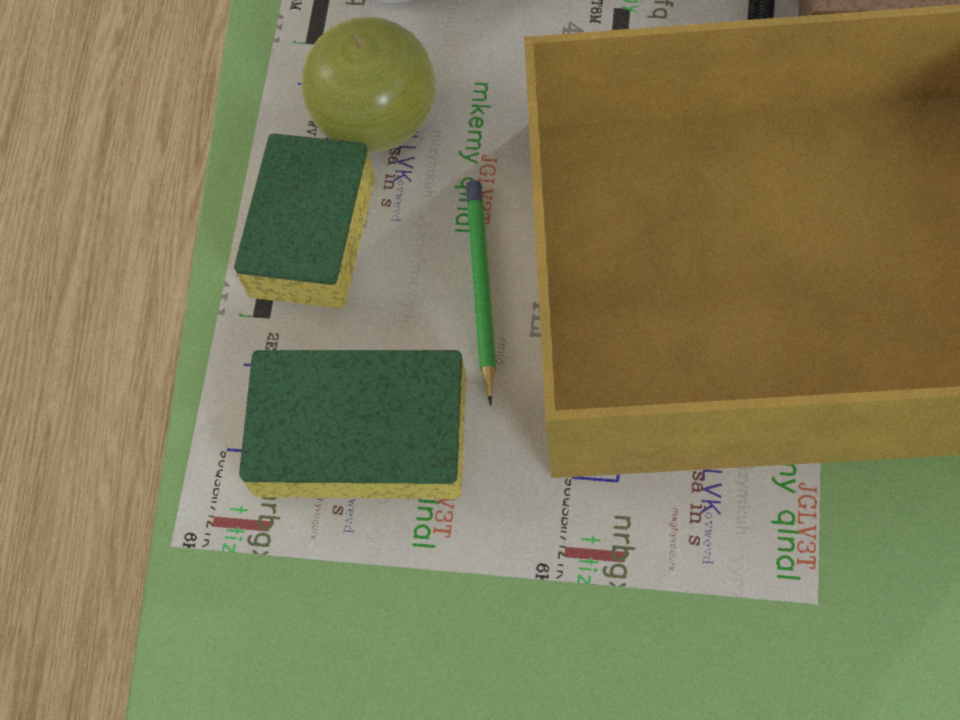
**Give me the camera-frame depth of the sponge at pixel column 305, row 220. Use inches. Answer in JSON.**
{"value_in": 31.5}

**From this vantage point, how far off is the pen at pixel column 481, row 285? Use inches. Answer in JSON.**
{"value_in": 31.7}

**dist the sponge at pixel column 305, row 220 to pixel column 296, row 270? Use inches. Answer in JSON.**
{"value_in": 1.2}

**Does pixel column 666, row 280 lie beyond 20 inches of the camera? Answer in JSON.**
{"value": true}

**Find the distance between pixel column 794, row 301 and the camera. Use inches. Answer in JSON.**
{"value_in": 31.2}

